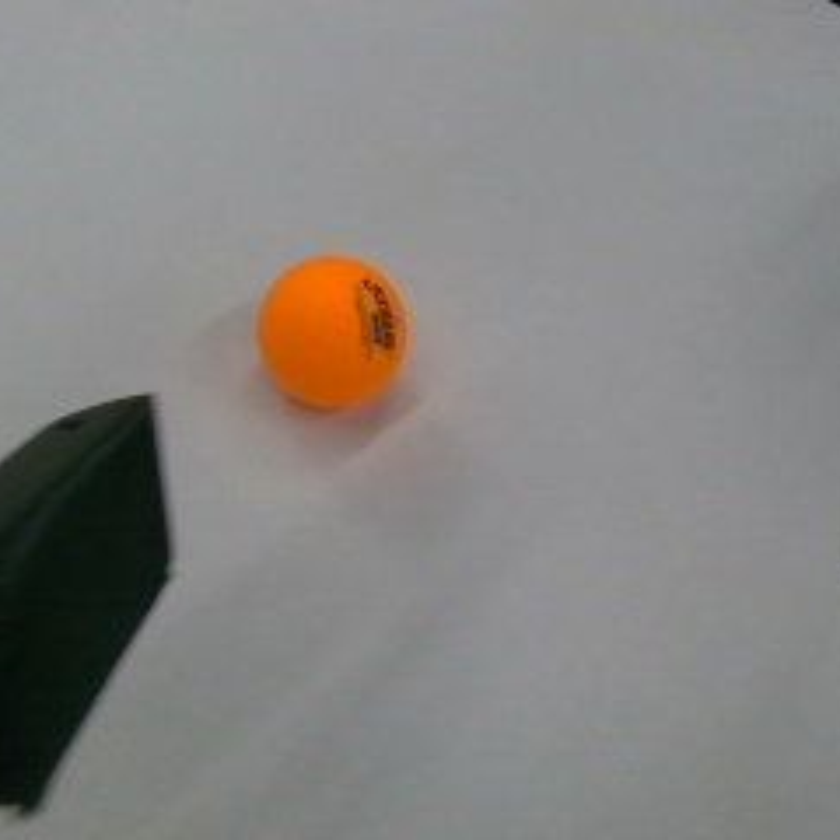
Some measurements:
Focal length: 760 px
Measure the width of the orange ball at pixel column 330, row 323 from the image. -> 38 mm
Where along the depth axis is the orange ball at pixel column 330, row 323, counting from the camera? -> 188 mm
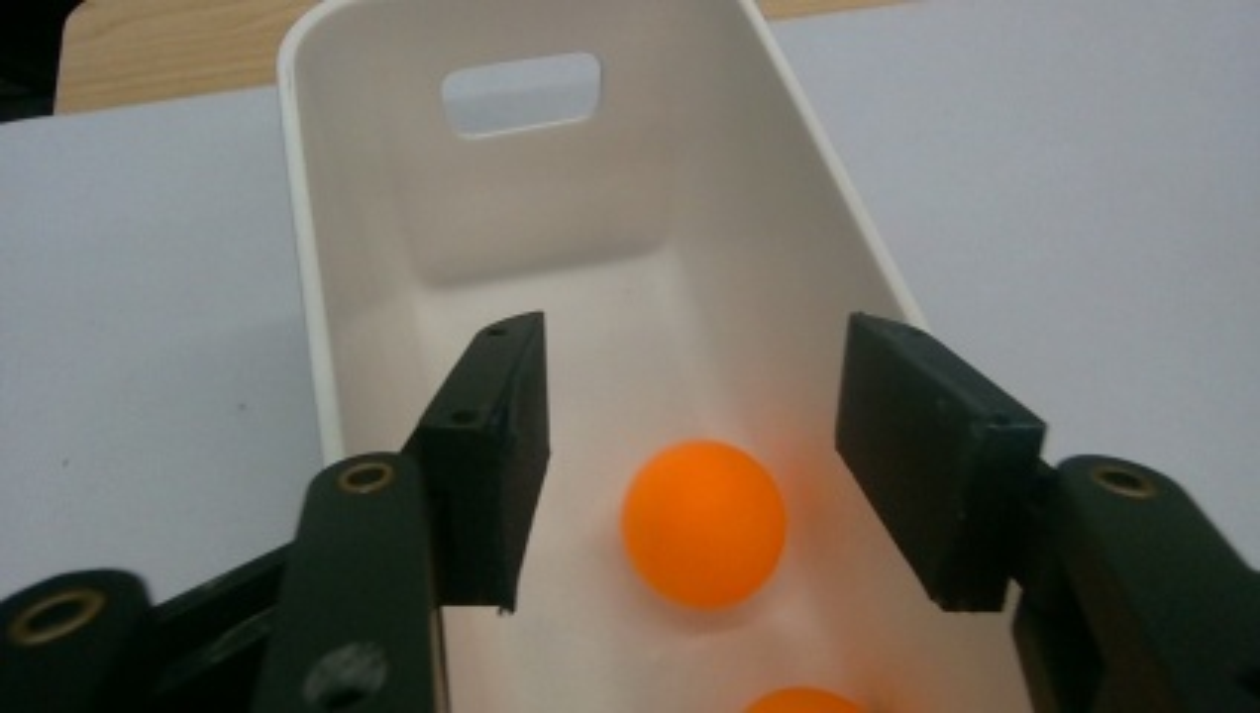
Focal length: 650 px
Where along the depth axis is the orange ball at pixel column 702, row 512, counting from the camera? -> 161 mm
